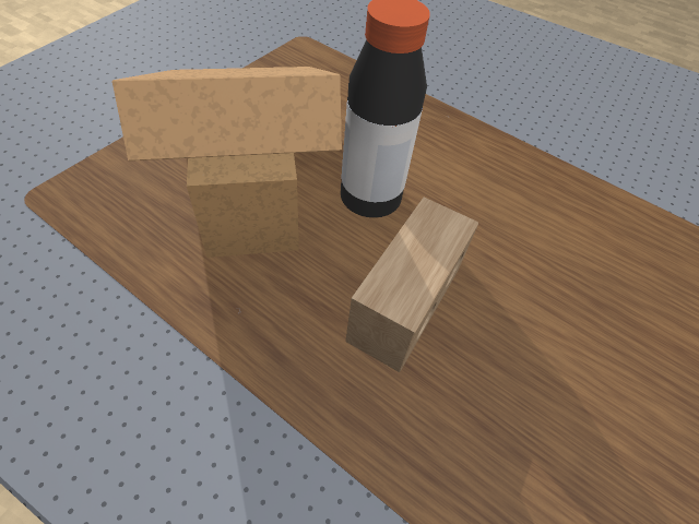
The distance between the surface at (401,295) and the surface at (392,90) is 0.10 m.
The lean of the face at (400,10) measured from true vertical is 90 degrees.
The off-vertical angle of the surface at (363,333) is 0 degrees.
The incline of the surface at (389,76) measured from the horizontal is 72 degrees.
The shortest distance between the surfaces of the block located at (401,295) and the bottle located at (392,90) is 0.03 m.
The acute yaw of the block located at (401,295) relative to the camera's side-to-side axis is 59 degrees.
